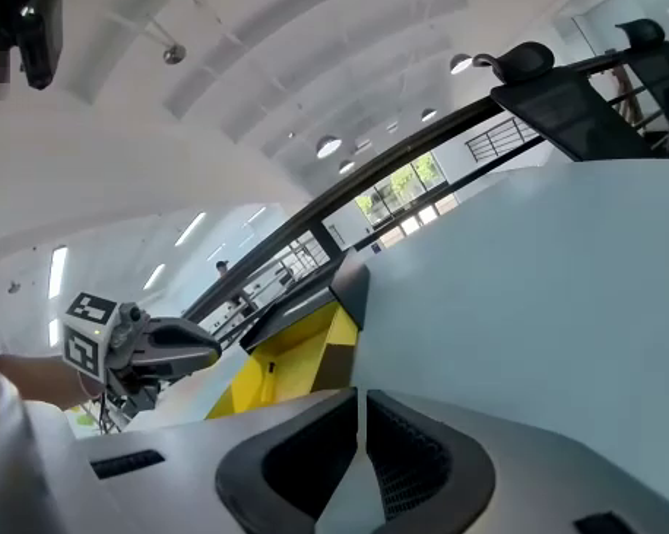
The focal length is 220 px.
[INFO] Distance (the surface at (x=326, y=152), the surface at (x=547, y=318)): 435.8 cm
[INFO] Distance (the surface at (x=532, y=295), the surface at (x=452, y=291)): 9.8 cm
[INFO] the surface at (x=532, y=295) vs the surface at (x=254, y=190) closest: the surface at (x=532, y=295)
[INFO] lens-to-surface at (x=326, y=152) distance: 388.9 cm
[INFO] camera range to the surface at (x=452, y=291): 24.2 cm
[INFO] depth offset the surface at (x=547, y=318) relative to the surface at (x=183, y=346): -11.6 cm
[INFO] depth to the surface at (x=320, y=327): 33.5 cm
